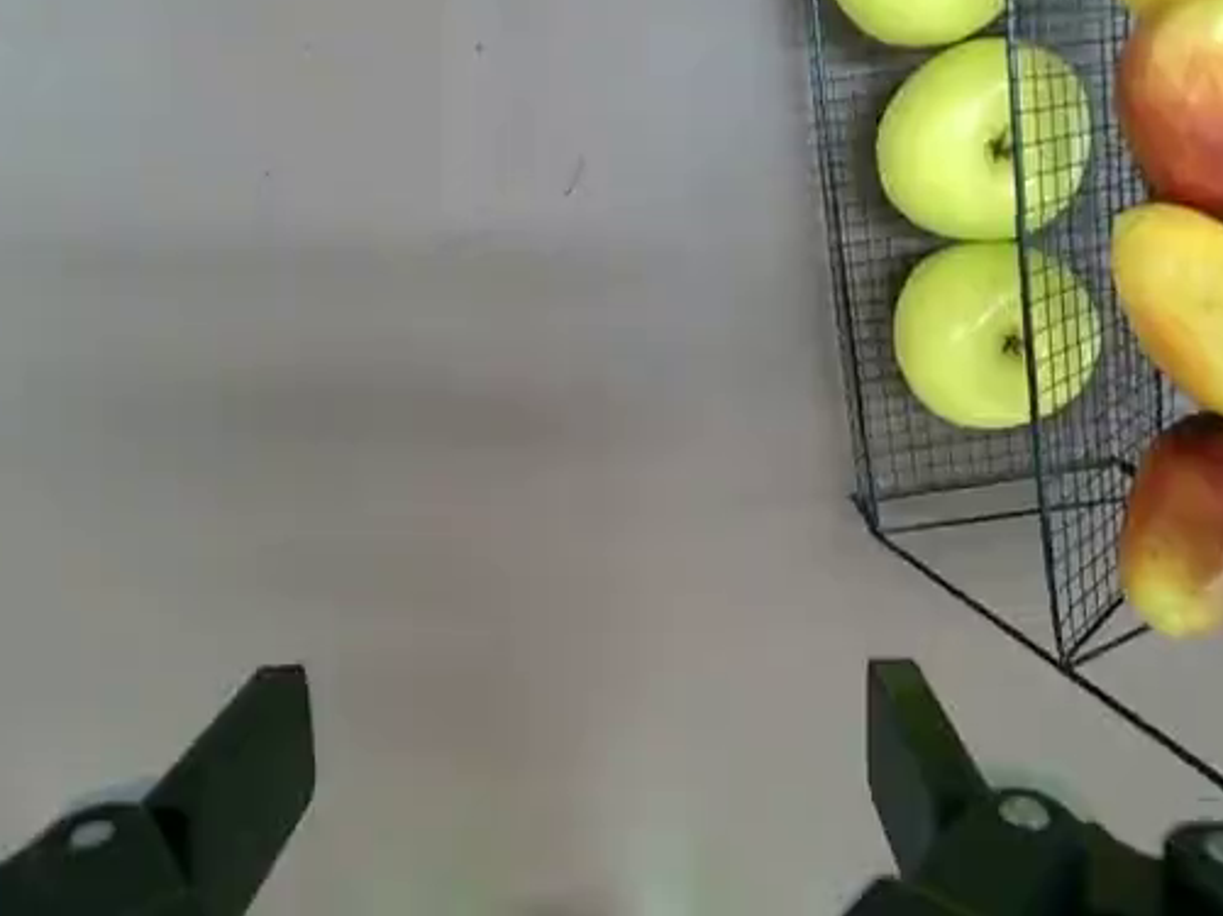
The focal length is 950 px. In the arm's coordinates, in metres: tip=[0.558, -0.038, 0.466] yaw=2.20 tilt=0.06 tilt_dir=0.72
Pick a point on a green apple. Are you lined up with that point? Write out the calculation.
Green apple: at (965, 350)
Where the gripper would land: (634, 298)
Error right in the picture ≈ 0.181 m
Error up in the picture ≈ -0.018 m
Picture right, in the arm's axes = (cos(yaw), sin(yaw)) = (cos(2.20), sin(2.20)) = (-0.589, 0.808)
Picture up, in the arm's axes = (-sin(yaw), cos(yaw)) = (-0.808, -0.589)
Move = error right · picture right + error up · picture up = 0.181 · (-0.589, 0.808) + (-0.018) · (-0.808, -0.589) = (-0.092, 0.157) m
New position = tip + move = (0.558, -0.038) + (-0.092, 0.157) = (0.466, 0.119) m
Length of the move = √((-0.092)² + 0.157²) = 0.182 m
Lined up (within 0.02 m)? 0.182 ≥ 0.02, so no
